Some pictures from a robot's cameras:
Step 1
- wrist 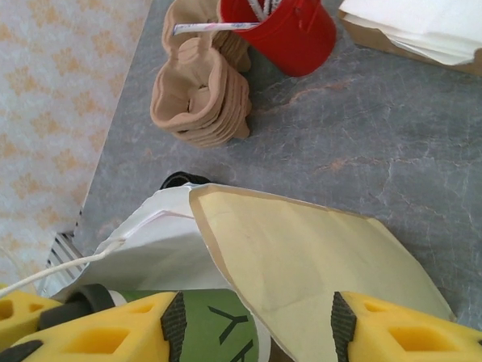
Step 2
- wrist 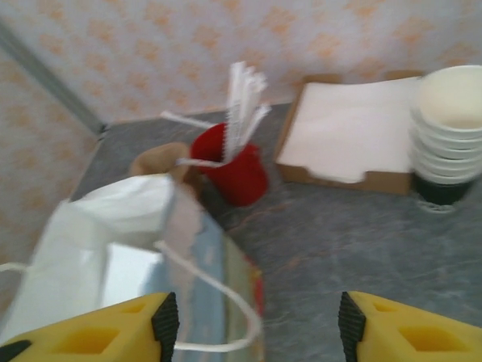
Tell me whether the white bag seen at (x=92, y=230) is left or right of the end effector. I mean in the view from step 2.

I'd say left.

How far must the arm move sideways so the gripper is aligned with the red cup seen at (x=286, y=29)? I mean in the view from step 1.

Roughly 31 millimeters right for the red cup seen at (x=286, y=29).

